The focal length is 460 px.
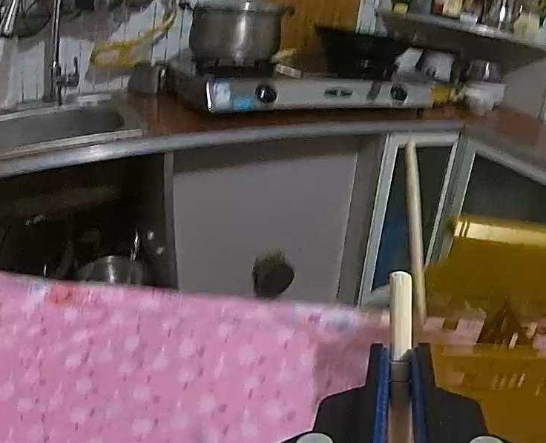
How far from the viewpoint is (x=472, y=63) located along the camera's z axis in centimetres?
169.7

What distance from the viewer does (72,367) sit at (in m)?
0.354

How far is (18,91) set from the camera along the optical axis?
119.4 centimetres

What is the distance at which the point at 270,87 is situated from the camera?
1.060 metres

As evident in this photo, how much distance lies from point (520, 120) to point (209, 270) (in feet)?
4.025

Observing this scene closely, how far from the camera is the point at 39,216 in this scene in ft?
3.020

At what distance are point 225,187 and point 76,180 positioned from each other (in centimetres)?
36.2

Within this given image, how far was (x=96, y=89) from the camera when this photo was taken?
131.3cm

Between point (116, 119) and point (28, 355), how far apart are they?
2.601ft

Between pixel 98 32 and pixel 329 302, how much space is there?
1138 millimetres

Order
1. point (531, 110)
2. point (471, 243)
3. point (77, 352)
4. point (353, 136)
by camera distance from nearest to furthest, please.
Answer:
point (471, 243)
point (77, 352)
point (353, 136)
point (531, 110)

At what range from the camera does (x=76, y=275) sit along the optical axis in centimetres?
117.4

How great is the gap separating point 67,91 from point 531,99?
67.81 inches

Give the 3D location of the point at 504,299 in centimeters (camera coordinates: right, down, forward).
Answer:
(15.8, 5.4, 28.3)

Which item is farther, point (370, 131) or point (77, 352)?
point (370, 131)

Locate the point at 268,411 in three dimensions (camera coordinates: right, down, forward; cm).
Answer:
(-0.9, 14.3, 32.9)

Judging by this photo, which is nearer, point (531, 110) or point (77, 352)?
point (77, 352)

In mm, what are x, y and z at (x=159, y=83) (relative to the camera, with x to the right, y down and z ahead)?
(-349, -400, 1288)

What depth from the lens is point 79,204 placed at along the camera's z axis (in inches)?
37.92

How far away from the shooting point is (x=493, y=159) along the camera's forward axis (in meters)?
1.244

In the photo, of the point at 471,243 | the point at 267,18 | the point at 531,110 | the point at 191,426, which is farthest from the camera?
the point at 531,110

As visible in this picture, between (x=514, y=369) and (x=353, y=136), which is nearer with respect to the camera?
(x=514, y=369)

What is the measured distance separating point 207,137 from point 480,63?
1.303m
